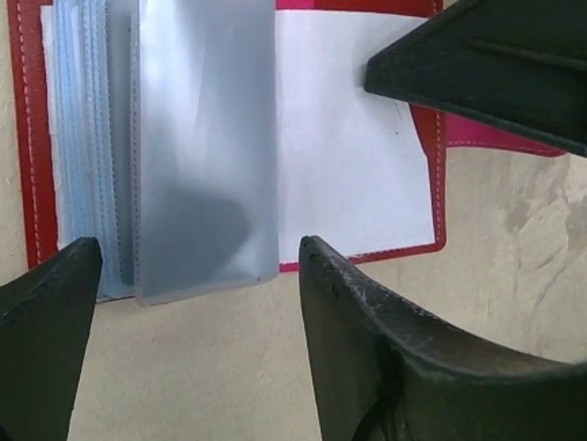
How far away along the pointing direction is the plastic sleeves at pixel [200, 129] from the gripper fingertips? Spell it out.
three centimetres
